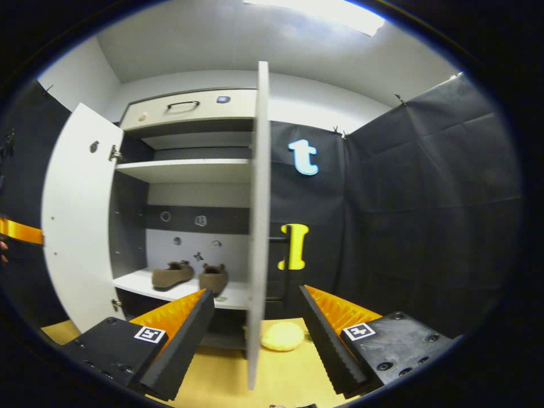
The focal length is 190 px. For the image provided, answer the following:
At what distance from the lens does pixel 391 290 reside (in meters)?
0.640

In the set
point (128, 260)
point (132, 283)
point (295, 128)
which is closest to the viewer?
point (132, 283)

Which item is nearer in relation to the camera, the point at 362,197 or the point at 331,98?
the point at 362,197

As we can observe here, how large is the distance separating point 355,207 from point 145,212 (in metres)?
1.137

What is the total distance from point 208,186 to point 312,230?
657 millimetres

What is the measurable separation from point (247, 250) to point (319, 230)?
20.44 inches

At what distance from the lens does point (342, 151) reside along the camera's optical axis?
3.798 feet

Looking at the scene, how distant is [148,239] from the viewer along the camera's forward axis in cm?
65.9

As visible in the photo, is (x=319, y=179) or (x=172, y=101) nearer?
(x=172, y=101)

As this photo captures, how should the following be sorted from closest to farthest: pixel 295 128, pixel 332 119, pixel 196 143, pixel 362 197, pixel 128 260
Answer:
pixel 128 260 < pixel 196 143 < pixel 362 197 < pixel 295 128 < pixel 332 119

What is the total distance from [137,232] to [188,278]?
1.025 ft

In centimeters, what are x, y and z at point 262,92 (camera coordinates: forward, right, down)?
(22.1, -0.8, -18.8)

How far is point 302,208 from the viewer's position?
1.045m

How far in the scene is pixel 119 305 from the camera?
35.3 centimetres

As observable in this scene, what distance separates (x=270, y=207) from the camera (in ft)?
3.305

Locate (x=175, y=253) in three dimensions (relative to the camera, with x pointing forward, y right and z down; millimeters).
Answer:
(669, -407, 239)

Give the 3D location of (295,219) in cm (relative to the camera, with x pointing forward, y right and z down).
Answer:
(103.1, 13.6, 10.1)

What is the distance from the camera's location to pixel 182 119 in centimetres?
47.1

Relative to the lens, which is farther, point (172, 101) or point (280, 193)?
point (280, 193)

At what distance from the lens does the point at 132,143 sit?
1.702ft

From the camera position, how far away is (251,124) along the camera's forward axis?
0.549 metres

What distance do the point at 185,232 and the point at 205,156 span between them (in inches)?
15.35

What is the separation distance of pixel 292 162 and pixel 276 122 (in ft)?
1.171
